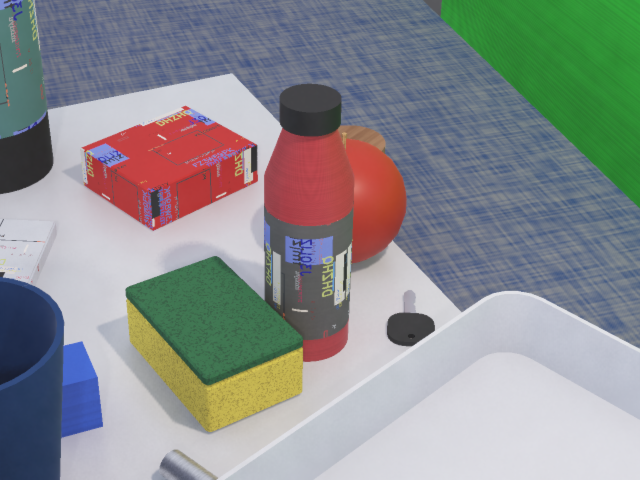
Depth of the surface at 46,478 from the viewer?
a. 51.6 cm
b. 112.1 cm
a
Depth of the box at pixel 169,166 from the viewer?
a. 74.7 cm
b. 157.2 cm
a
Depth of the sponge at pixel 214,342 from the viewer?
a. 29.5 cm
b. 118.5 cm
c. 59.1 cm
c
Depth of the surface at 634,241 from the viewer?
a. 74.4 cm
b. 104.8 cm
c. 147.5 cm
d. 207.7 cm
a
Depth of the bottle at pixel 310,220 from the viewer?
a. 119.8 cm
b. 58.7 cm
b
